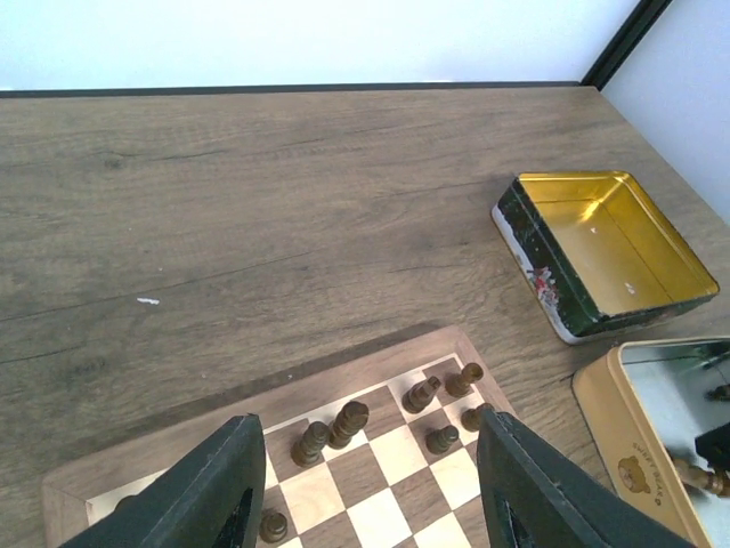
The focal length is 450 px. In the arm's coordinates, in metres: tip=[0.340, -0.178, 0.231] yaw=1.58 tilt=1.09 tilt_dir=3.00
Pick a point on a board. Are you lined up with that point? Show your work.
Board: pixel (379, 491)
Going straight down, the gripper lands at: (278, 541)
Offset right in the image ≈ 0.058 m
Offset up in the image ≈ 0.029 m
Image right, in the arm's axes = (cos(yaw), sin(yaw)) = (cos(1.58), sin(1.58)) = (-0.009, 1.000)
Image up, in the arm's axes = (-sin(yaw), cos(yaw)) = (-1.000, -0.009)
Move = offset right × image right + offset up × image up = 0.058 × (-0.009, 1.000) + 0.029 × (-1.000, -0.009) = (-0.030, 0.058) m
Target = tip + move = (0.340, -0.178) + (-0.030, 0.058) = (0.310, -0.120) m
Distance to move = √((-0.030)² + 0.058²) = 0.065 m
Lined up (within 0.02 m)? 0.065 ≥ 0.02, so no
